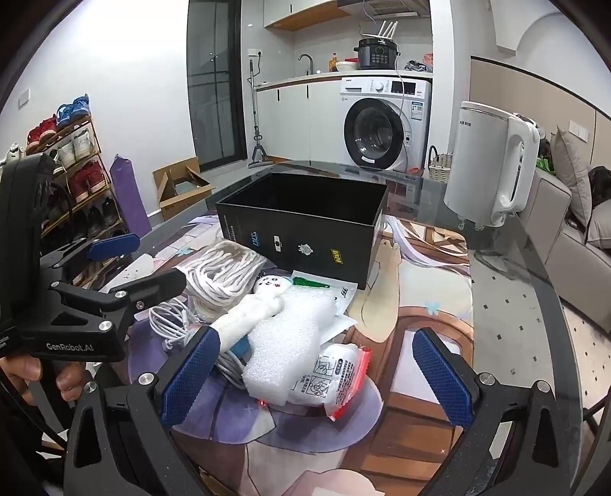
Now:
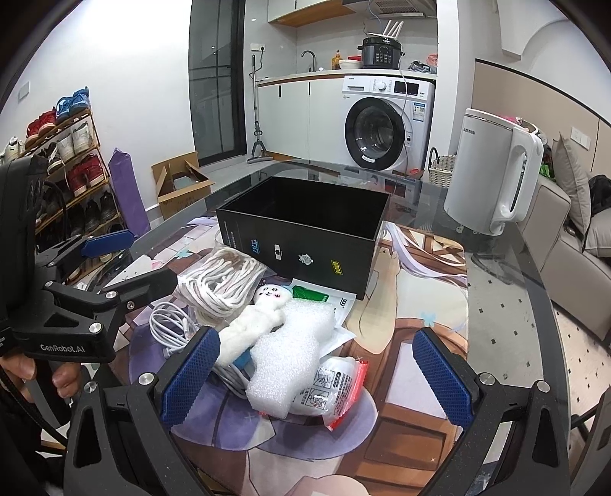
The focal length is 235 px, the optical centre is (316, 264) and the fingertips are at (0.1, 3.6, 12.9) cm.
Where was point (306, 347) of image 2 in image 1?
[305, 330]
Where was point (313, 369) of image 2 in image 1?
[313, 354]
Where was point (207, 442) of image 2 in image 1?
[205, 435]
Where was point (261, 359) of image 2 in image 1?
[259, 343]
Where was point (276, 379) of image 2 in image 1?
[273, 362]
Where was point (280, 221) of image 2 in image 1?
[278, 212]
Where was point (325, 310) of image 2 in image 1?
[325, 296]
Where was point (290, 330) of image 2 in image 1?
[289, 314]
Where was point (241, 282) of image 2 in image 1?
[241, 272]
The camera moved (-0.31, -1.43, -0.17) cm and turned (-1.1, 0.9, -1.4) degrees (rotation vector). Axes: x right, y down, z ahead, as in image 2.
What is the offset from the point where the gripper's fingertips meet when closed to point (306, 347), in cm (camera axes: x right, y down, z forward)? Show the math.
Same point in image 1: (305, 330)
Lens distortion: too large to triangulate
Estimated depth: about 13.9 cm
Right of the camera: about -0.7 cm
Down from the camera: about 5.2 cm
Offset = (right, down, depth) - fingertips = (-0.7, 5.2, 13.9) - (0.1, 3.6, 12.9) = (-0.8, 1.6, 1.0) cm
Between the fingers? maybe
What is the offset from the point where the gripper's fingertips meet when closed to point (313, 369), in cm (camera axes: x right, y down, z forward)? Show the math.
Same point in image 1: (313, 354)
Lens distortion: too large to triangulate
Estimated depth: about 13.1 cm
Right of the camera: about -0.2 cm
Down from the camera: about 6.3 cm
Offset = (right, down, depth) - fingertips = (-0.2, 6.3, 13.1) - (0.1, 3.6, 12.9) = (-0.3, 2.7, 0.2) cm
Between the fingers? no
